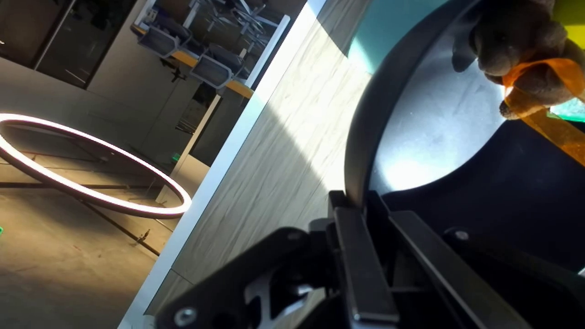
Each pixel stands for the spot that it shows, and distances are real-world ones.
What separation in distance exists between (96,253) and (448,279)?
15.854 ft

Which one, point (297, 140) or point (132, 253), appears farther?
point (132, 253)

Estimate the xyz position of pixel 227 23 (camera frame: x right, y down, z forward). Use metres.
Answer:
(-0.940, -2.035, 4.750)

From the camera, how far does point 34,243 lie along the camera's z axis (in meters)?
3.710

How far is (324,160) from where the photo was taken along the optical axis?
6.254ft

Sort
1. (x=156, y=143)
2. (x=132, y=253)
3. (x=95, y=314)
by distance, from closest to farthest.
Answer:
(x=95, y=314), (x=132, y=253), (x=156, y=143)

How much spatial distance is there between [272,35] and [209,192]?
3.067 meters

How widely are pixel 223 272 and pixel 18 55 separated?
6.337 meters

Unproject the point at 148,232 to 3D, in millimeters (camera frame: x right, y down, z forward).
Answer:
(-2186, 996, 5043)

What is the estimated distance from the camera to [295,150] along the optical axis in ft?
6.368

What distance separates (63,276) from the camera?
3.576 m

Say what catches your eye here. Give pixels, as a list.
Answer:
- stuffed toy (516, 44)

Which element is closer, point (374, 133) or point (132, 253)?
point (374, 133)

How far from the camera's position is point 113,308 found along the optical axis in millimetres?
3590

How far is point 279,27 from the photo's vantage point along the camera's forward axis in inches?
167.61

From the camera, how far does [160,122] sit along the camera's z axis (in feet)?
20.709

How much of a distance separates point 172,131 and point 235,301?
6.582m

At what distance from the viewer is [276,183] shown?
6.301 ft
